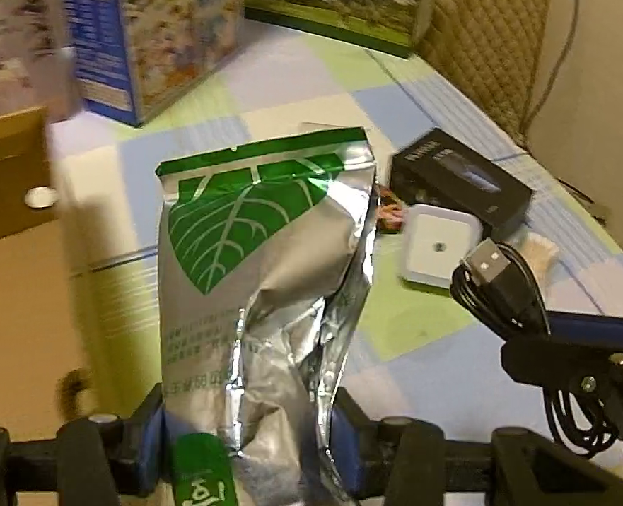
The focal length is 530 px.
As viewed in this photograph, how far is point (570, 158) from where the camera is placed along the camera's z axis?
1.079m

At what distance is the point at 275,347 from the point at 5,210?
0.403 meters

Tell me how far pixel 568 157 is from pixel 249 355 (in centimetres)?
115.4

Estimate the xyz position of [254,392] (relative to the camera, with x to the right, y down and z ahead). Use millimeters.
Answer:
(-14, 35, 129)

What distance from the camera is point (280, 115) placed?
1.975 ft

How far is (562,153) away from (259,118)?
811mm

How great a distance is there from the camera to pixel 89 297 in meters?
0.355

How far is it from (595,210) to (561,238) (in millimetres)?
627

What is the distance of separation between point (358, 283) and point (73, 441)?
0.292 ft

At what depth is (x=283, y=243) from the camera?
0.476 ft

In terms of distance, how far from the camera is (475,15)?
3.009 ft

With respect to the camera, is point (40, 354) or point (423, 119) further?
point (423, 119)

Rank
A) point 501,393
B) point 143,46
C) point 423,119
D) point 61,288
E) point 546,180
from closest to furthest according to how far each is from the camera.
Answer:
point 501,393 → point 61,288 → point 143,46 → point 546,180 → point 423,119

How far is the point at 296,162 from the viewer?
0.529 ft

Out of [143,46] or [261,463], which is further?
[143,46]

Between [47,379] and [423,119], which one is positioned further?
[423,119]

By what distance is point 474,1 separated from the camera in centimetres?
89.3

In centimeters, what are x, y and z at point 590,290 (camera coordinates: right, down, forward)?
(27.2, 3.4, 46.0)

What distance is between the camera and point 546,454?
0.084 m

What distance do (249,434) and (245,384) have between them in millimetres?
13

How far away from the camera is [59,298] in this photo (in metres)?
0.408

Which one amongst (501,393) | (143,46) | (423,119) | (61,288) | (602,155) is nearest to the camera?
(501,393)

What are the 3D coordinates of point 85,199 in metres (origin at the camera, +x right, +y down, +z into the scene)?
(-0.224, -0.055, 0.490)
